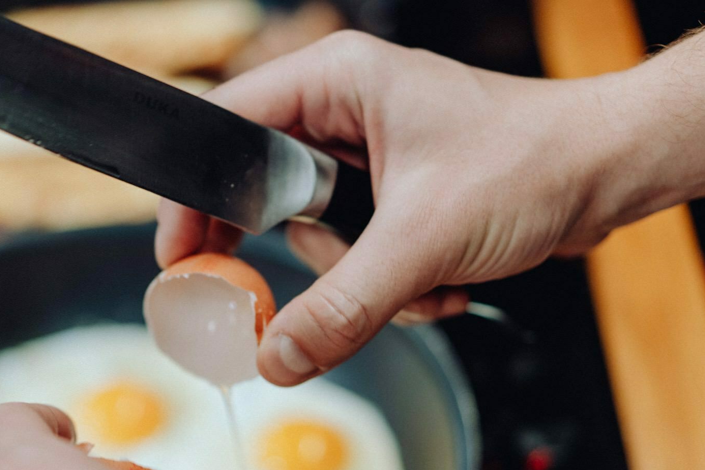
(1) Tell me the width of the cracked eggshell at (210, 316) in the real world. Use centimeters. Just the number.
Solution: 4.3
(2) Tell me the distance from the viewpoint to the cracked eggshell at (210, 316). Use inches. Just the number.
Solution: 12.2
